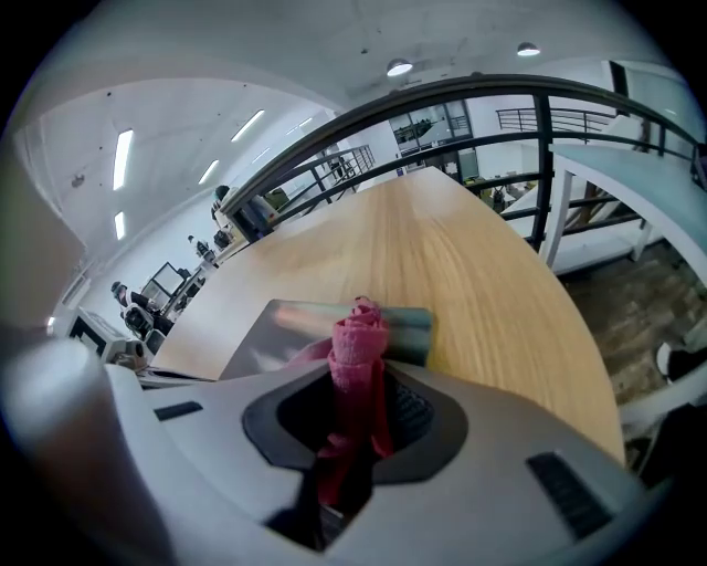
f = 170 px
Q: Tell me how far into the scene the spot at pixel (414, 208) sits, measured from the camera. Use m.
A: 0.274 m
Q: how far away is the cloth at (359, 333) from the camera in this shot
Use m.
A: 0.082 m
Q: does the camera sit more than 0.5 m from the spot at pixel (260, 304)
Yes or no?
A: no
Q: I need to know if the spot at pixel (242, 240) is closer than 3.2 m to the camera. Yes or no?
A: yes
